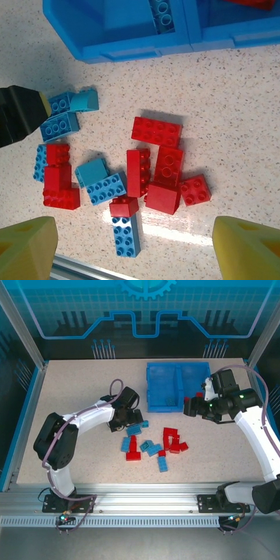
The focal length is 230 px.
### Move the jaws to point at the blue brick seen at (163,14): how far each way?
Approximately 3.8 centimeters to the right and 9.0 centimeters up.

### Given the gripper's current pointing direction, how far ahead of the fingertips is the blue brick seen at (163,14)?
Close to 25.8 centimeters.

